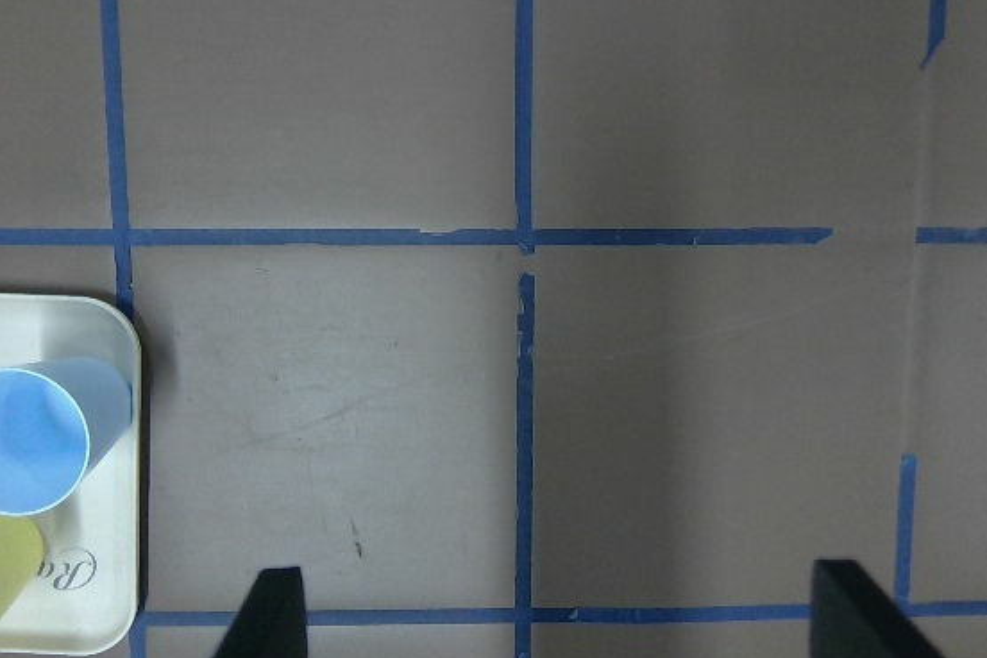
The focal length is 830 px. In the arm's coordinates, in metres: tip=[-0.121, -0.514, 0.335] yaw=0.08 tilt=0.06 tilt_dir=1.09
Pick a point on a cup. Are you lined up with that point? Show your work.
Cup: pixel (29, 428)
Going straight down, the gripper lands at: (497, 342)
Offset right in the picture ≈ -0.273 m
Offset up in the picture ≈ -0.041 m
Picture right, in the arm's axes = (cos(yaw), sin(yaw)) = (cos(0.08), sin(0.08)) = (0.997, 0.080)
Picture up, in the arm's axes = (-sin(yaw), cos(yaw)) = (-0.080, 0.997)
Move = offset right × picture right + offset up × picture up = -0.273 × (0.997, 0.080) + (-0.041) × (-0.080, 0.997) = (-0.269, -0.063) m
New position = tip + move = (-0.121, -0.514) + (-0.269, -0.063) = (-0.390, -0.577) m
Distance to move = √((-0.269)² + (-0.063)²) = 0.276 m
Lined up (within 0.02 m)? 0.276 ≥ 0.02, so no
